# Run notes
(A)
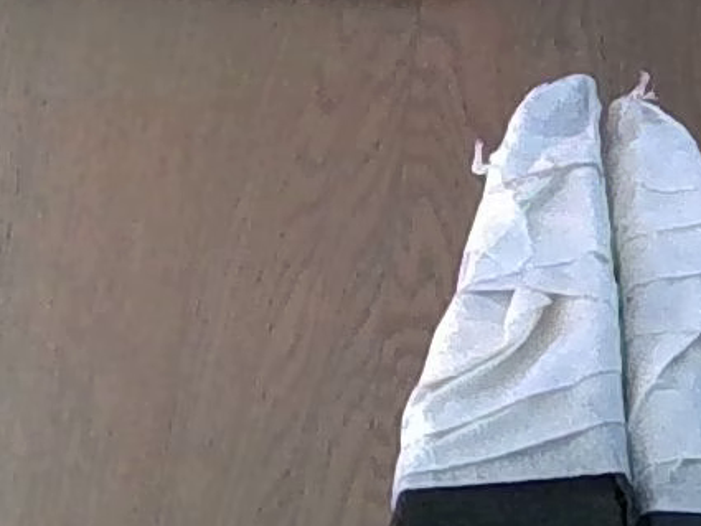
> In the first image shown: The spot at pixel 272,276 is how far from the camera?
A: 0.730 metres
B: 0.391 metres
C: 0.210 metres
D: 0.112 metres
A: 0.730 metres
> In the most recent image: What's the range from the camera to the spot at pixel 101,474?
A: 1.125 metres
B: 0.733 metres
B: 0.733 metres
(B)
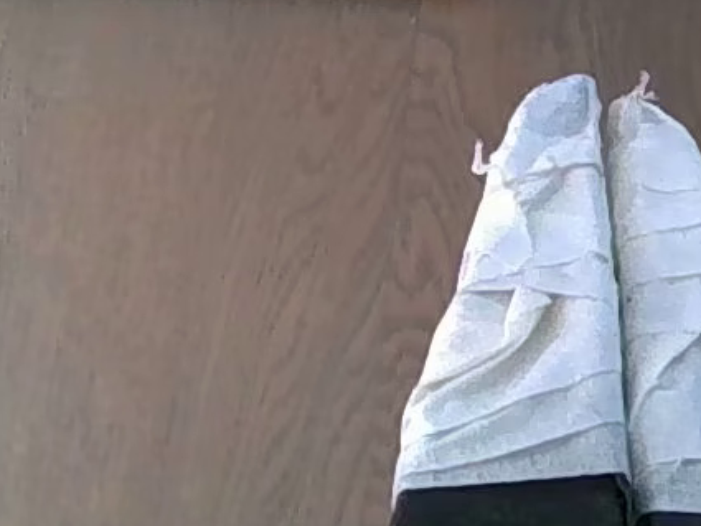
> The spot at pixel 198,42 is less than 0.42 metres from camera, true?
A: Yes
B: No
B: No
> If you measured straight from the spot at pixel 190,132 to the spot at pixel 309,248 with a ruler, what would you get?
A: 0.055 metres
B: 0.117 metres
B: 0.117 metres
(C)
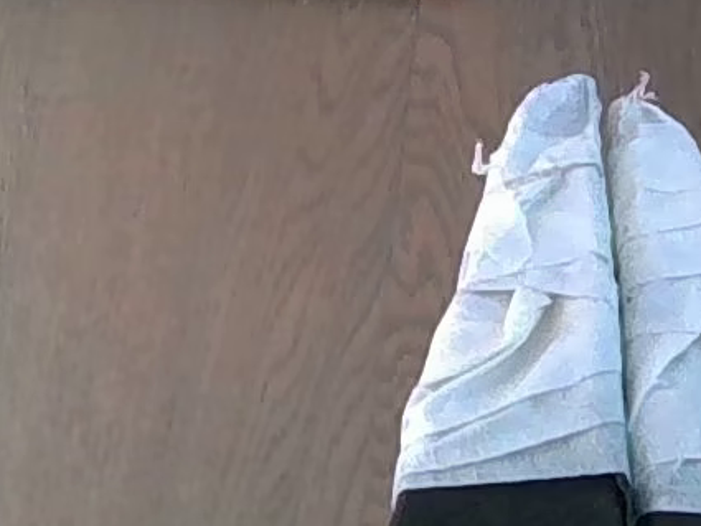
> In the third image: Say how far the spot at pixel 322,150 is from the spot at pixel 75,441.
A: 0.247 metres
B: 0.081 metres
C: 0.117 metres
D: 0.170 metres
A: 0.247 metres
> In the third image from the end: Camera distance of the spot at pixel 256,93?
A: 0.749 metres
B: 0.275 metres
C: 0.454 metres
A: 0.749 metres
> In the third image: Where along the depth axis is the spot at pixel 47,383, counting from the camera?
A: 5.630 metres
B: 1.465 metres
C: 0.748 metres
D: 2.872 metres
C: 0.748 metres
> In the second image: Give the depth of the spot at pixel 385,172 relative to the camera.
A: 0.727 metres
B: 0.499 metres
A: 0.727 metres
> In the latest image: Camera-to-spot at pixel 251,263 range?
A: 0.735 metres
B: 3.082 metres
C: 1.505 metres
A: 0.735 metres
